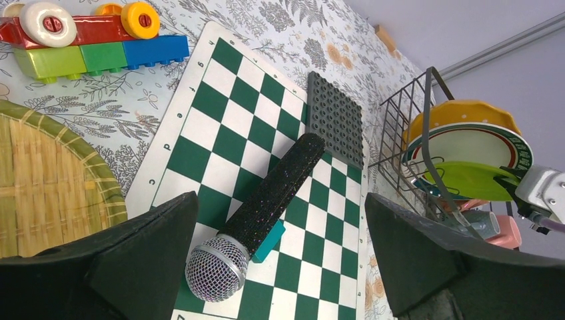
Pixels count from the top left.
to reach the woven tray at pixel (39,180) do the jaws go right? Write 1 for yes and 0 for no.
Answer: 0
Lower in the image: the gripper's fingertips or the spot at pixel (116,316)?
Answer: the spot at pixel (116,316)
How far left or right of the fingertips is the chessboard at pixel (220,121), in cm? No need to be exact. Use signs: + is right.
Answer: -7
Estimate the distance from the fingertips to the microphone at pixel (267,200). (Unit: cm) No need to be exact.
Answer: 14
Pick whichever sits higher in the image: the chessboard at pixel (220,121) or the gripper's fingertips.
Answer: the chessboard at pixel (220,121)
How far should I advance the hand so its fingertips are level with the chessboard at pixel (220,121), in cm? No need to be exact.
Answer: 16
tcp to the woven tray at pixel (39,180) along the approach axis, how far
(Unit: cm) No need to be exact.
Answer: 3
